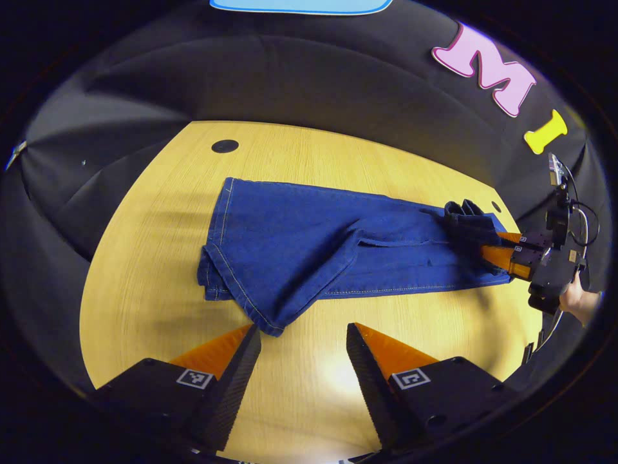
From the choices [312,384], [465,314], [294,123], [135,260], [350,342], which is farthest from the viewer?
[294,123]

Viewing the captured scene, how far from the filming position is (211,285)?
198 mm

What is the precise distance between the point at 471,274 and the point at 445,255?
81 millimetres

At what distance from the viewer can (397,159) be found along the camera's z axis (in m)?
0.456

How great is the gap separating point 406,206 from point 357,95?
28.0 centimetres

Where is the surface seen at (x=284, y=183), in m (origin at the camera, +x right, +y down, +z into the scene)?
(-0.038, -0.087, 0.314)

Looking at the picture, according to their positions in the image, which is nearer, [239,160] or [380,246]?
[380,246]

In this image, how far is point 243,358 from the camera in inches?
3.61

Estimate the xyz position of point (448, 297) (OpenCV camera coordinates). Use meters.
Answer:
(0.220, 0.115, 0.255)

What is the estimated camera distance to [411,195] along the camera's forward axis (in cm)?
38.0

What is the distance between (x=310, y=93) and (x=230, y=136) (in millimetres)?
198

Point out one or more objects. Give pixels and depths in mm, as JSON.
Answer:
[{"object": "cuffs", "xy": [217, 277], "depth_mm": 202}, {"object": "waist", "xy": [469, 219], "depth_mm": 272}, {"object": "wooden table", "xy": [150, 270], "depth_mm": 191}, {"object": "jeans", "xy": [427, 273], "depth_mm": 271}]

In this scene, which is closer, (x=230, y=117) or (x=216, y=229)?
(x=216, y=229)

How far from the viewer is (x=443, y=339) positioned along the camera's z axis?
0.696 ft

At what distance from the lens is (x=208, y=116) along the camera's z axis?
37.9 centimetres

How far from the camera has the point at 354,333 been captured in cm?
12.8

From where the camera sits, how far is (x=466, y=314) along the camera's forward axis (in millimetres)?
242

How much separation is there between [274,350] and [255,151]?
36.4cm
